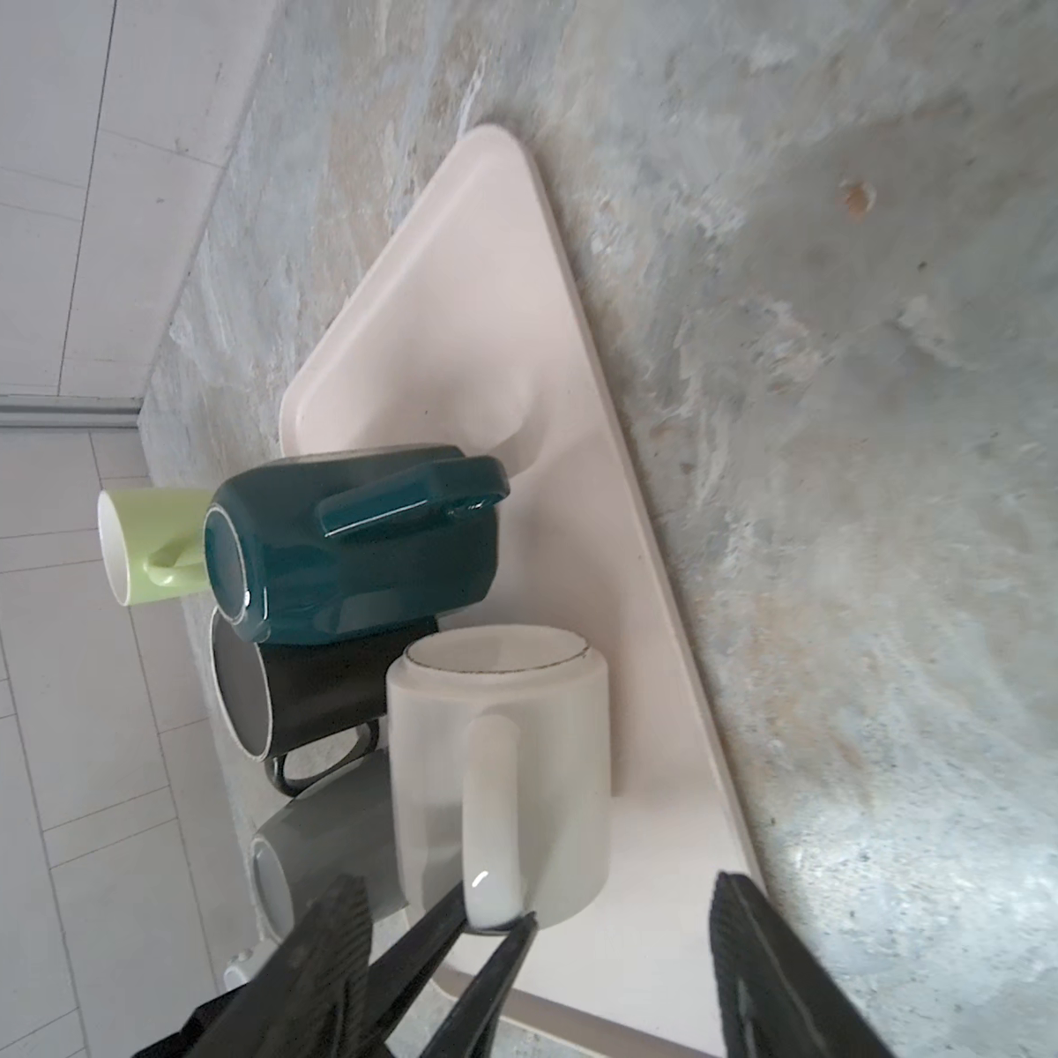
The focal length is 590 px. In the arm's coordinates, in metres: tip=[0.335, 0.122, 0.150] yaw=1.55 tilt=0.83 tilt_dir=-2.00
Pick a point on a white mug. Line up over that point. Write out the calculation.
White mug: at (499, 692)
Spot straight below the gripper: (851, 675)
Offset right in the image ≈ -0.082 m
Offset up in the image ≈ -0.008 m
Image right, in the arm's axes = (cos(yaw), sin(yaw)) = (cos(1.55), sin(1.55)) = (0.021, 1.000)
Image up, in the arm's axes = (-sin(yaw), cos(yaw)) = (-1.000, 0.021)
Move = offset right × image right + offset up × image up = -0.082 × (0.021, 1.000) + (-0.008) × (-1.000, 0.021) = (0.006, -0.082) m
New position = tip + move = (0.335, 0.122) + (0.006, -0.082) = (0.341, 0.040) m
Distance to move = √(0.006² + (-0.082)²) = 0.082 m
Lined up to begin with (within 0.02 m)? 0.082 ≥ 0.02, so no
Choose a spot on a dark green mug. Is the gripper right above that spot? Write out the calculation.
Dark green mug: at (346, 541)
Spot straight below the gripper: (851, 675)
Offset right in the image ≈ -0.161 m
Offset up in the image ≈ 0.033 m
Image right, in the arm's axes = (cos(yaw), sin(yaw)) = (cos(1.55), sin(1.55)) = (0.021, 1.000)
Image up, in the arm's axes = (-sin(yaw), cos(yaw)) = (-1.000, 0.021)
Move = offset right × image right + offset up × image up = -0.161 × (0.021, 1.000) + 0.033 × (-1.000, 0.021) = (-0.036, -0.160) m
New position = tip + move = (0.335, 0.122) + (-0.036, -0.160) = (0.299, -0.038) m
Distance to move = √((-0.036)² + (-0.160)²) = 0.164 m
Lined up (within 0.02 m)? 0.164 ≥ 0.02, so no
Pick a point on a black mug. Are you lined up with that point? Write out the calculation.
Black mug: at (294, 692)
Spot straight below the gripper: (851, 675)
Offset right in the image ≈ -0.214 m
Offset up in the image ≈ -0.040 m
Image right, in the arm's axes = (cos(yaw), sin(yaw)) = (cos(1.55), sin(1.55)) = (0.021, 1.000)
Image up, in the arm's axes = (-sin(yaw), cos(yaw)) = (-1.000, 0.021)
Move = offset right × image right + offset up × image up = -0.214 × (0.021, 1.000) + (-0.040) × (-1.000, 0.021) = (0.036, -0.215) m
New position = tip + move = (0.335, 0.122) + (0.036, -0.215) = (0.371, -0.093) m
Distance to move = √(0.036² + (-0.215)²) = 0.218 m
Lined up (within 0.02 m)? 0.218 ≥ 0.02, so no
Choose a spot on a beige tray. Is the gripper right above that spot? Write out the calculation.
Beige tray: at (452, 354)
Spot straight below the gripper: (851, 675)
Offset right in the image ≈ -0.197 m
Offset up in the image ≈ 0.111 m
Image right, in the arm's axes = (cos(yaw), sin(yaw)) = (cos(1.55), sin(1.55)) = (0.021, 1.000)
Image up, in the arm's axes = (-sin(yaw), cos(yaw)) = (-1.000, 0.021)
Move = offset right × image right + offset up × image up = -0.197 × (0.021, 1.000) + 0.111 × (-1.000, 0.021) = (-0.115, -0.195) m
New position = tip + move = (0.335, 0.122) + (-0.115, -0.195) = (0.220, -0.073) m
Distance to move = √((-0.115)² + (-0.195)²) = 0.226 m
Lined up (within 0.02 m)? 0.226 ≥ 0.02, so no
